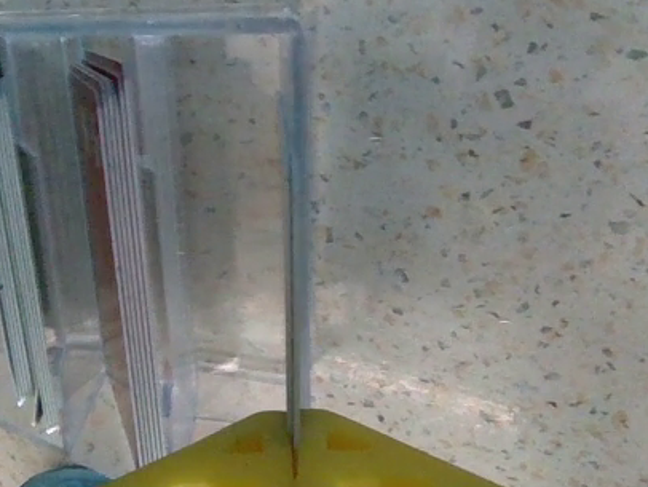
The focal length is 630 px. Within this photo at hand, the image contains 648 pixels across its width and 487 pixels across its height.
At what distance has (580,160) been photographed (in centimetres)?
14.7

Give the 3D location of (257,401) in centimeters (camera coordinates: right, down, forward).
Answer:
(-2.1, 4.8, 19.4)

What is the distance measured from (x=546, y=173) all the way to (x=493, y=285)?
3.1 centimetres

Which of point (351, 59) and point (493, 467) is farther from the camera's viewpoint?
point (493, 467)

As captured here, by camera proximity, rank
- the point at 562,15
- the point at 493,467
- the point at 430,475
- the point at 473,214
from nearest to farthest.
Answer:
the point at 430,475 → the point at 562,15 → the point at 473,214 → the point at 493,467

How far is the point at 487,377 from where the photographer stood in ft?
0.565

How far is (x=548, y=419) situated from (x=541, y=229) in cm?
5.4

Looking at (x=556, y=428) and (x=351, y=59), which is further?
(x=556, y=428)

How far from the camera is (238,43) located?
0.156 m

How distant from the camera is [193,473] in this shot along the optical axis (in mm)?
72

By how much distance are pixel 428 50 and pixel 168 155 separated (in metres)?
0.073

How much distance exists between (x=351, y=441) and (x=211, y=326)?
0.113 meters

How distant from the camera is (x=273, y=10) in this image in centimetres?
15.3

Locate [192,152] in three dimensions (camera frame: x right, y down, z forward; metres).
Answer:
(-0.036, -0.025, 0.169)

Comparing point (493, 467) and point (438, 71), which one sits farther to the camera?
point (493, 467)

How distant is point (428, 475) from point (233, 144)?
0.113 m

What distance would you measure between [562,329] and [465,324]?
0.024m

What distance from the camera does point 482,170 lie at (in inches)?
6.02

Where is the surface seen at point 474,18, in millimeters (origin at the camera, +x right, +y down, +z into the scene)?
(34, -51, 142)

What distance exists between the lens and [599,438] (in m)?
0.170

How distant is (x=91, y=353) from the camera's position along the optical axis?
7.56 inches

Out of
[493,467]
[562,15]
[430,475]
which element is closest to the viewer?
[430,475]

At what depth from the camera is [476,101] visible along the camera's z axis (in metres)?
0.148
